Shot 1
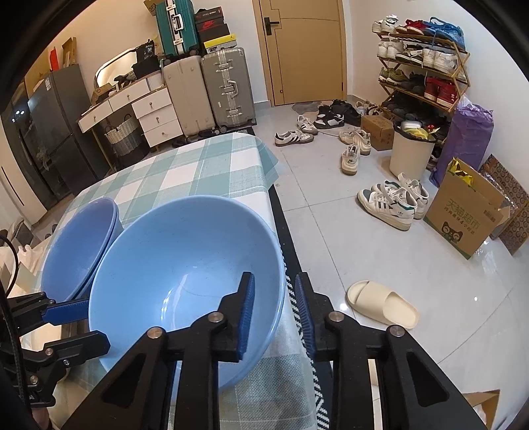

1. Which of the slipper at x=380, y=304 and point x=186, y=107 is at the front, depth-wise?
the slipper at x=380, y=304
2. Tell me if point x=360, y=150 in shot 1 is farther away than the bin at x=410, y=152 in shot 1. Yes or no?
yes
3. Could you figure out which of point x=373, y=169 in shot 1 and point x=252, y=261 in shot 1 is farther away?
point x=373, y=169 in shot 1
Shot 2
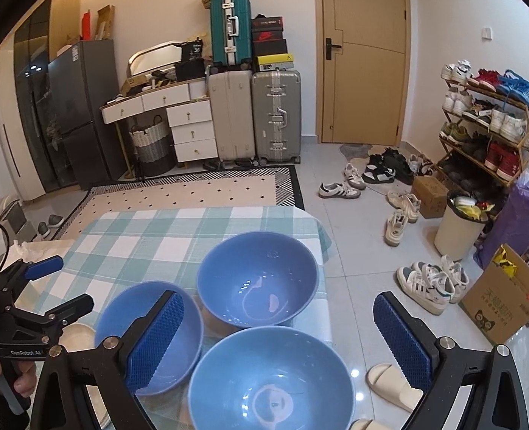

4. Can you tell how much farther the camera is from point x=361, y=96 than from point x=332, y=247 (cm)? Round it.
~77 cm
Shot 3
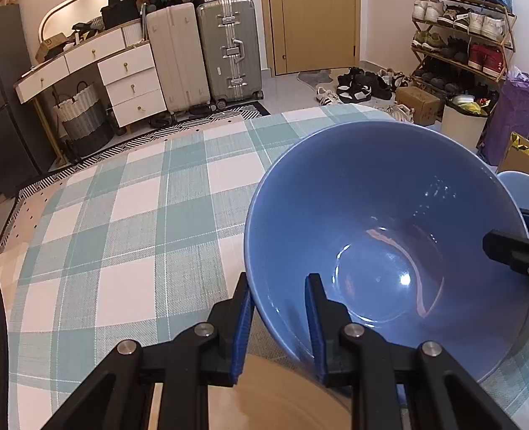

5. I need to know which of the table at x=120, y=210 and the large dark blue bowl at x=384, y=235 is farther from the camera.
the table
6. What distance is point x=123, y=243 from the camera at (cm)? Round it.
~28 cm
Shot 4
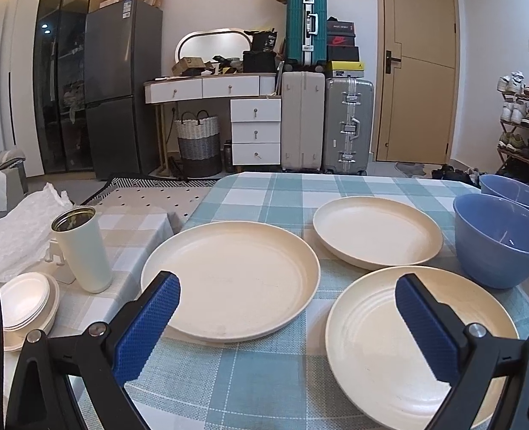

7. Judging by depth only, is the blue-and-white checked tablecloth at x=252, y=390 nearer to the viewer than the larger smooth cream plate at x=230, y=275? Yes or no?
yes
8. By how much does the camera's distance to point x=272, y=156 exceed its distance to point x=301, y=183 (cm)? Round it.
~128 cm
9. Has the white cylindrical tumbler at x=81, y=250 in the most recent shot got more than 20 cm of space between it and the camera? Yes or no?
yes
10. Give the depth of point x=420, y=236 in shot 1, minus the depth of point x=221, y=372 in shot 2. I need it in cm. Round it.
46 cm
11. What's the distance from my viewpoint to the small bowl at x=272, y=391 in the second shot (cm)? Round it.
~22 cm
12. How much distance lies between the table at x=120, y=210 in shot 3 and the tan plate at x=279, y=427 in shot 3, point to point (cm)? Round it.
~32 cm
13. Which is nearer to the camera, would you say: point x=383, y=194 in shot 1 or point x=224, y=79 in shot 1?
point x=383, y=194 in shot 1
